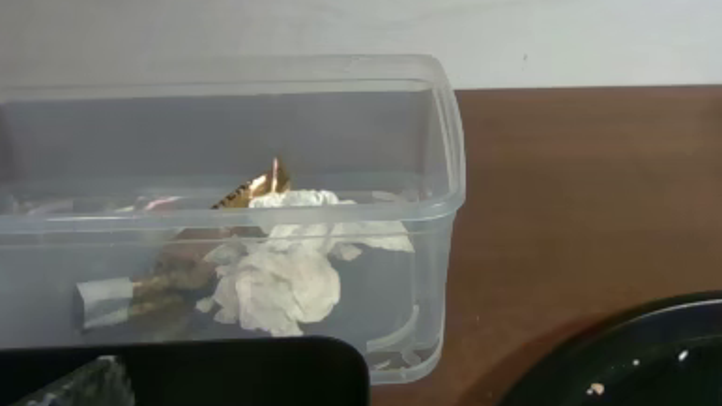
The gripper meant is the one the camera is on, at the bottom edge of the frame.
[request] how far r the fingers from the tissue at x=285, y=274
Roughly is fine. Reply in plain English.
[reply] roughly 20 centimeters
